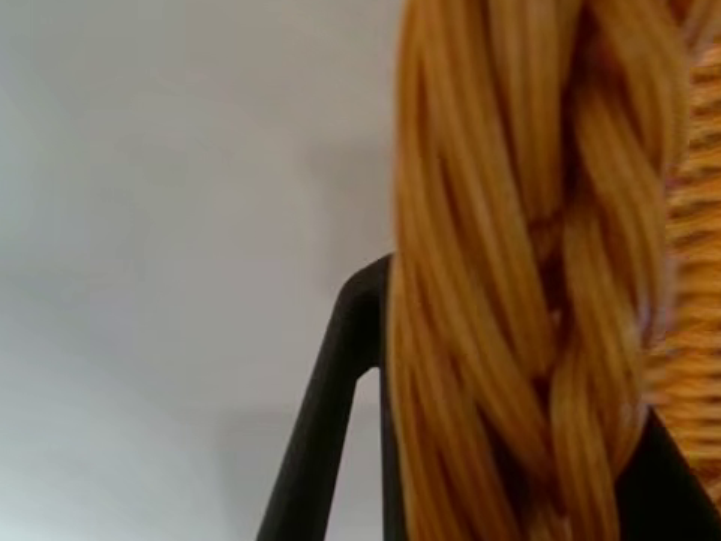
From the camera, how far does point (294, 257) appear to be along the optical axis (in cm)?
17.1

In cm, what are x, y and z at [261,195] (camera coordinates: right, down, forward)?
(-1.6, -1.2, 16.3)

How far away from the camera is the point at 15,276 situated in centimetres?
15.9

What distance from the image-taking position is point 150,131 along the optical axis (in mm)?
152

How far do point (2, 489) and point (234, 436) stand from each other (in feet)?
0.14

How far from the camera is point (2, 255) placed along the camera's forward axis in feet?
0.51

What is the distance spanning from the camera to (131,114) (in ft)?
0.49

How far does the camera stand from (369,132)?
0.16 m

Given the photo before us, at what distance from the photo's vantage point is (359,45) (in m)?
0.15

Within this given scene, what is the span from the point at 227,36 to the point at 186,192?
1.05 inches

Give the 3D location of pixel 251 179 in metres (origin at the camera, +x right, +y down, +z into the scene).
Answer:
(-0.018, -0.015, 0.161)

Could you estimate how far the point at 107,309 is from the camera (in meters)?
0.17

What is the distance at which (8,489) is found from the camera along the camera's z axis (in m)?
0.18

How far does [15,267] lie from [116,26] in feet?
0.14

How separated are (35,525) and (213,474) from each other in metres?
0.04

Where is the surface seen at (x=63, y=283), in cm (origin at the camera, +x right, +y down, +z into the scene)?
(-4.9, 0.2, 16.2)
